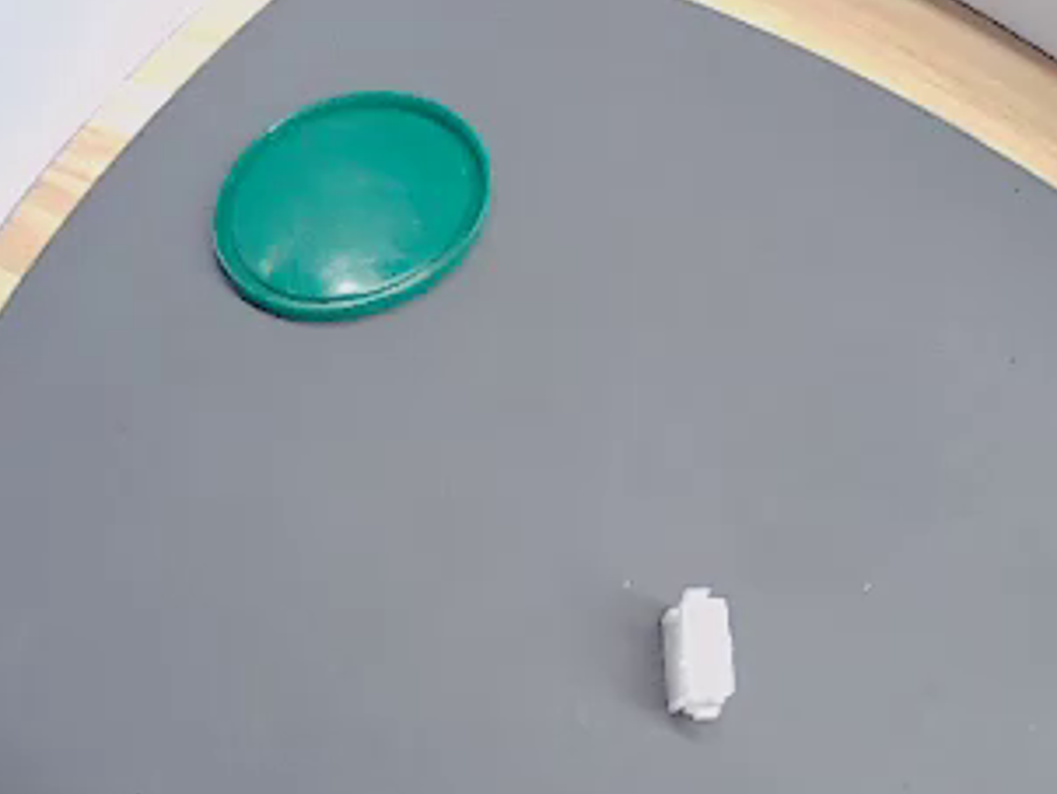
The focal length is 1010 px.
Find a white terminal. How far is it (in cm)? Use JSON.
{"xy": [698, 620], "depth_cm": 22.9}
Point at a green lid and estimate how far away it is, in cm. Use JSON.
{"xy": [355, 201], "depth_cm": 27.4}
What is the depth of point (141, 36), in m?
0.278
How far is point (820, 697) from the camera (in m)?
0.248
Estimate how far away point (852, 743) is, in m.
0.246
